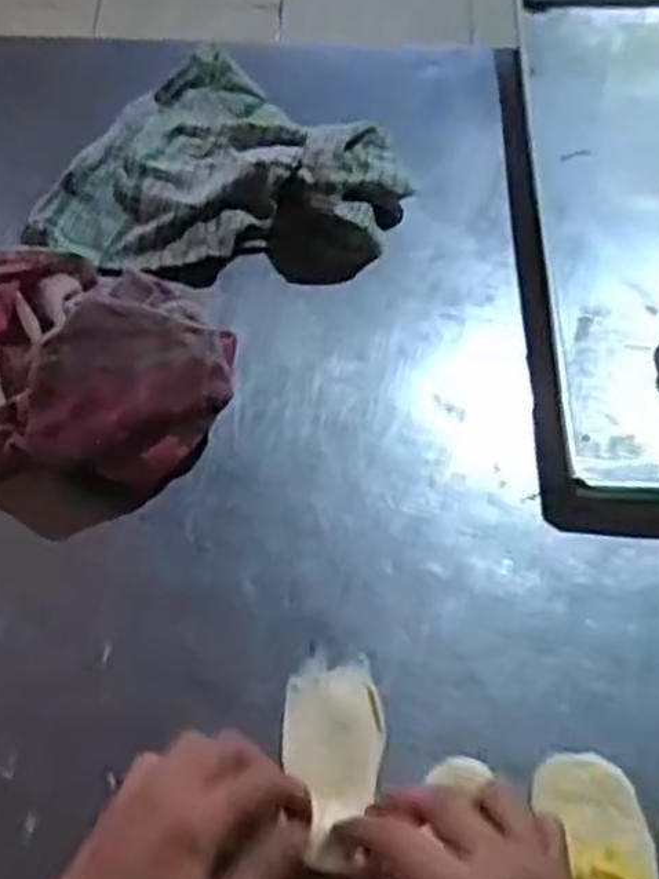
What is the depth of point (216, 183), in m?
0.633
